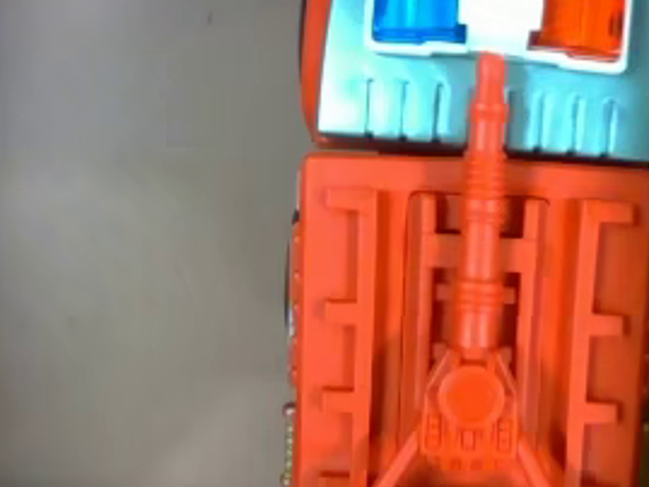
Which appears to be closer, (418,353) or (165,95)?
(418,353)

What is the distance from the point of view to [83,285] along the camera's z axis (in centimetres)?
17.5

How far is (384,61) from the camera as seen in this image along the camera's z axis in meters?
0.089

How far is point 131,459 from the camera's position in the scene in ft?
0.579

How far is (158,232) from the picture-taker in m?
0.171

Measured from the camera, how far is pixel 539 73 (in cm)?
8.6

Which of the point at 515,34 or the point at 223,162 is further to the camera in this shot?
the point at 223,162

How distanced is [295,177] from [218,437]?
0.058 m

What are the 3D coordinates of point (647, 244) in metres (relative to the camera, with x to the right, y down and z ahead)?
(0.037, 0.000, 0.086)

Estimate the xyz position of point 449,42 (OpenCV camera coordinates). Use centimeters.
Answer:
(1.4, -2.2, 8.7)

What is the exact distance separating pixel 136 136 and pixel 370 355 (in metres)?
0.096

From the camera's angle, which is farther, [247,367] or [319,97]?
[247,367]

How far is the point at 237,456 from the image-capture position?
172 mm

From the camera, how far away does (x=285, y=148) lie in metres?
0.166

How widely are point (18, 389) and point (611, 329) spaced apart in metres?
0.136

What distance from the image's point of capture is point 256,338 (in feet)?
0.557

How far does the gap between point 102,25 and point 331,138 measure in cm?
9.4

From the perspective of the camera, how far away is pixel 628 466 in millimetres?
89

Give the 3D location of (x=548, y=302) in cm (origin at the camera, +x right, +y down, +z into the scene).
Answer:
(2.6, 0.7, 8.8)

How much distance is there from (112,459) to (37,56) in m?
0.085
